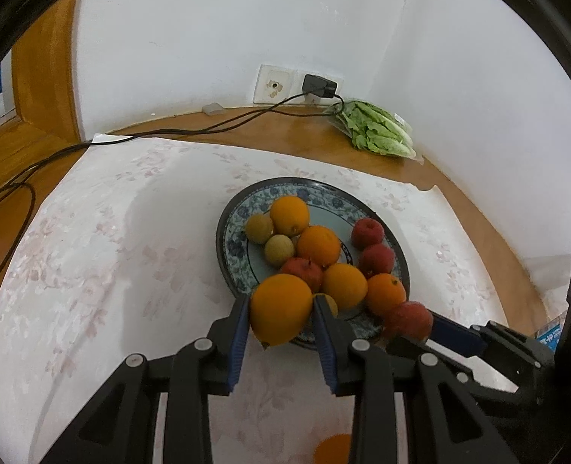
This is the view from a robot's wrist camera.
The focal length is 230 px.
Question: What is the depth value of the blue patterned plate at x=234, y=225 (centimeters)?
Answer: It's about 18.6 centimeters away.

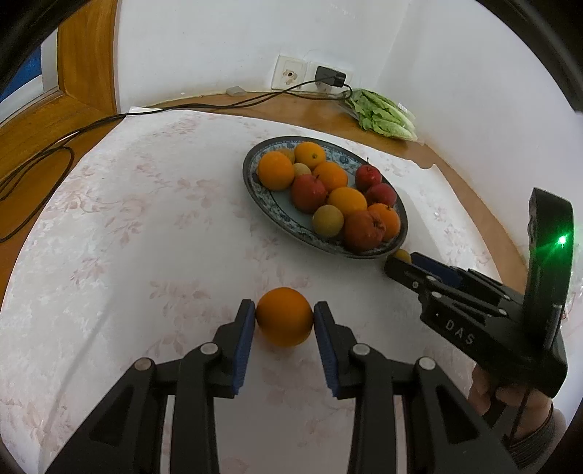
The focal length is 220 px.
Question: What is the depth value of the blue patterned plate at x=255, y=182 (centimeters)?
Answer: It's about 19.2 centimeters away.

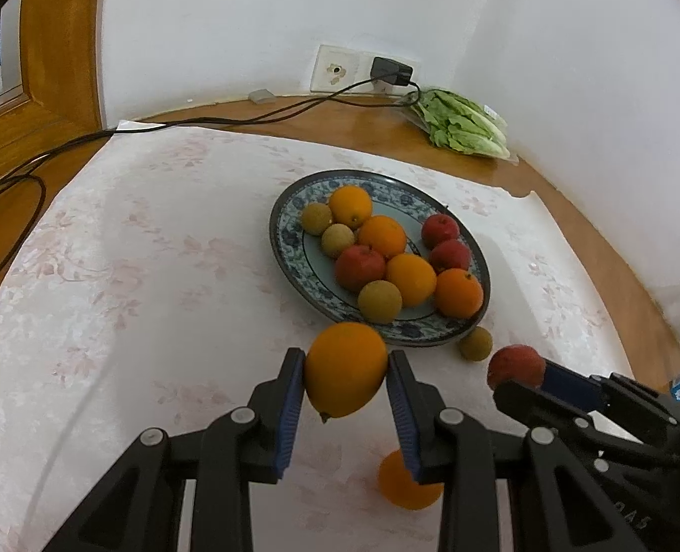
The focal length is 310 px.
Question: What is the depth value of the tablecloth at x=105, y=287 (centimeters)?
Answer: It's about 15.6 centimeters away.

